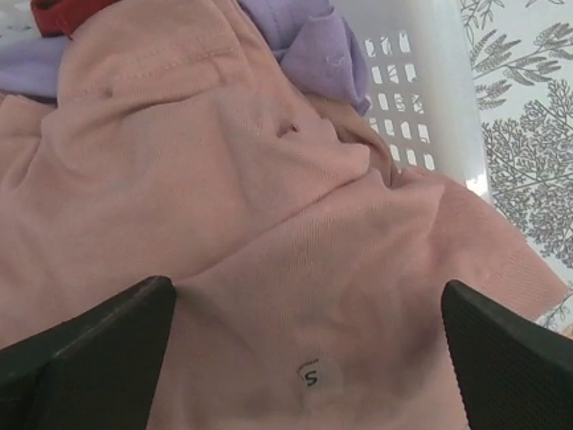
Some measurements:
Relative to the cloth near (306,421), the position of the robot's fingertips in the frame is higher.
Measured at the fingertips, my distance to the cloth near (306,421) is 4 cm.
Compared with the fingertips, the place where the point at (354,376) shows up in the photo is lower.
